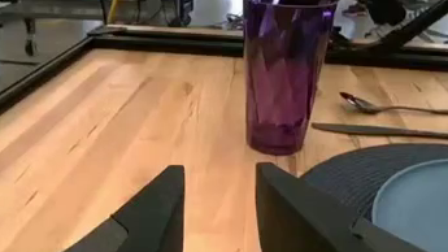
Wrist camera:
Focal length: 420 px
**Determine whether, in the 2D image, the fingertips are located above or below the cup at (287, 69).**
below

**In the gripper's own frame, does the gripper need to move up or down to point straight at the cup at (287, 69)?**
down

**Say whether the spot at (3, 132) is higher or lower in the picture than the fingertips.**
higher

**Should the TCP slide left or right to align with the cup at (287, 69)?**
right

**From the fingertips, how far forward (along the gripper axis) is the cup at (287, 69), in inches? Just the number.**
11.5

